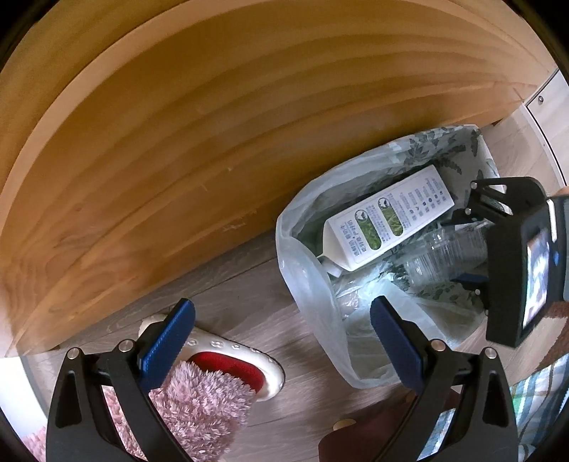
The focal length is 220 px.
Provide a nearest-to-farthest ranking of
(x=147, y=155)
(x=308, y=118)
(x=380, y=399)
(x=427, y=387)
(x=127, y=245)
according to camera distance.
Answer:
(x=427, y=387) < (x=147, y=155) < (x=308, y=118) < (x=127, y=245) < (x=380, y=399)

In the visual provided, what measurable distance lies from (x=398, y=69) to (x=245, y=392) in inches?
14.25

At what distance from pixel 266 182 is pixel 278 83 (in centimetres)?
8.6

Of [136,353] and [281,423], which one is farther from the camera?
[281,423]

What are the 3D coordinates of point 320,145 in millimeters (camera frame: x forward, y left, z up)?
(138, -26, 63)

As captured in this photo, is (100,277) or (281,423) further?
(281,423)

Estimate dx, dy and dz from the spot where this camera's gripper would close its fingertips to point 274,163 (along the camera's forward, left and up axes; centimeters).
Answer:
(0.4, 0.5, 8.3)

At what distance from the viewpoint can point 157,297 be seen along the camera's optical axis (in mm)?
359

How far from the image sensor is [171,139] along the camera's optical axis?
7.5cm

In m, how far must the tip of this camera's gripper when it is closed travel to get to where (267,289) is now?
0.228

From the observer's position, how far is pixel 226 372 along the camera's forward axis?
26.6cm

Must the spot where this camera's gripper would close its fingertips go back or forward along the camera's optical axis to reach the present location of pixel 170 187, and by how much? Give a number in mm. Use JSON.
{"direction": "back", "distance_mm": 26}

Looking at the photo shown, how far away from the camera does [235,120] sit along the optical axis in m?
0.084

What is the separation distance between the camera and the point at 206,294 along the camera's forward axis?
357 millimetres

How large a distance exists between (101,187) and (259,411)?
1.427 feet

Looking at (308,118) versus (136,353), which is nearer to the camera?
(136,353)

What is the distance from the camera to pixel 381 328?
0.095 meters

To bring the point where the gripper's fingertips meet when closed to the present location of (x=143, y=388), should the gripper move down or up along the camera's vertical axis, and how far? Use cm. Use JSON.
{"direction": "down", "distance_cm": 1.8}

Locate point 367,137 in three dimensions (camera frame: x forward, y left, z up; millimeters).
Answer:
(152, -68, 81)

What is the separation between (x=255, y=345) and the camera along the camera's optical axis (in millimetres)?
341

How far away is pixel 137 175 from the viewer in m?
0.081

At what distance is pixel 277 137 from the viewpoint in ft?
0.359

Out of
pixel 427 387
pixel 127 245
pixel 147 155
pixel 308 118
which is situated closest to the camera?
pixel 427 387

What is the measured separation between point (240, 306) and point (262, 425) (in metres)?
0.264

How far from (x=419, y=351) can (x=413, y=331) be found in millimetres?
13

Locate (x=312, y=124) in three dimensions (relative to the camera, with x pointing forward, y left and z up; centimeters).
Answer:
(11.1, -1.7, 6.5)

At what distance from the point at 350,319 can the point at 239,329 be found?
0.184 meters
